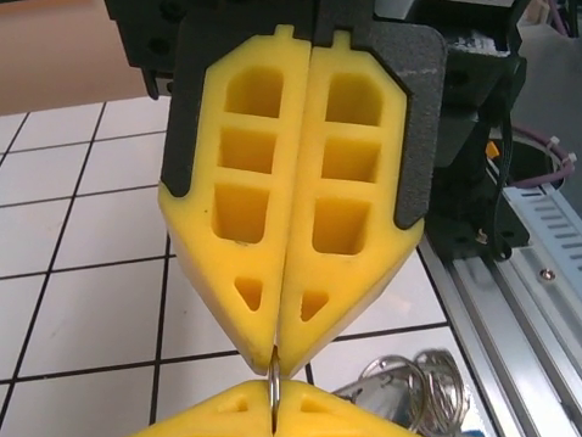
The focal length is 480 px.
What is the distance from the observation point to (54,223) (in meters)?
0.43

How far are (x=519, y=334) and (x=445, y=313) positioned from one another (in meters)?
0.05

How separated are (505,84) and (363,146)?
285 millimetres

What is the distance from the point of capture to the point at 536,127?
492mm

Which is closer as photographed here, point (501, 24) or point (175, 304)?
point (501, 24)

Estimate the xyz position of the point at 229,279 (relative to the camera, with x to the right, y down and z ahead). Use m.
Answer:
(-0.011, 0.011, 0.088)

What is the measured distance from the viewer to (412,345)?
0.32 m

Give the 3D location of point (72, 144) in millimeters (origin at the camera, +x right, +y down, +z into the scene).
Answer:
(-247, -84, 534)

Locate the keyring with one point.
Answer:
(412, 380)

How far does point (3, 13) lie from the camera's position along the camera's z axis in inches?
23.47

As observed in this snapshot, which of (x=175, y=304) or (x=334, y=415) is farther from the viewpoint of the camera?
(x=175, y=304)

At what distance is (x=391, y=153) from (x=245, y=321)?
42 millimetres

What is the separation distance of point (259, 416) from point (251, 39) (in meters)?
0.07

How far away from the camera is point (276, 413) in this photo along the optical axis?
0.253ft

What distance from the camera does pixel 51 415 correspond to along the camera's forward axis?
0.963ft

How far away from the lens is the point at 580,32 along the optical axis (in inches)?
25.18

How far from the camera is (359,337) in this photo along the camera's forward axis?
32.3cm

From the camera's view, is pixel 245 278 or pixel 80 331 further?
pixel 80 331
